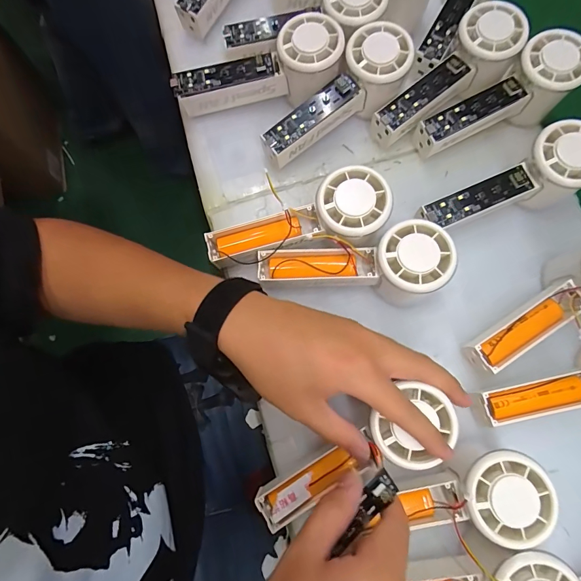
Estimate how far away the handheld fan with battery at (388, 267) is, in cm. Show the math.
Opposite edges: (258, 279), (451, 238)
Actual size ≈ 16.7 cm
Size in pixels = √((451 - 258)² + (279 - 238)²) = 197 px
Focal length ≈ 370 px
Distance = focal length × actual size / size in pixels = 370 × 16.7 / 197 = 31.4 cm
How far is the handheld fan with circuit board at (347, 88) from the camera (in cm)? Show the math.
Opposite edges: (271, 164), (410, 38)
Actual size ≈ 17.1 cm
Size in pixels = √((410 - 271)² + (164 - 38)²) = 188 px
Distance = focal length × actual size / size in pixels = 370 × 17.1 / 188 = 33.7 cm
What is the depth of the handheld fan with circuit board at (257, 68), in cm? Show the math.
Opposite edges: (182, 111), (344, 35)
Actual size ≈ 16.3 cm
Size in pixels = √((344 - 182)² + (111 - 35)²) = 179 px
Distance = focal length × actual size / size in pixels = 370 × 16.3 / 179 = 33.7 cm
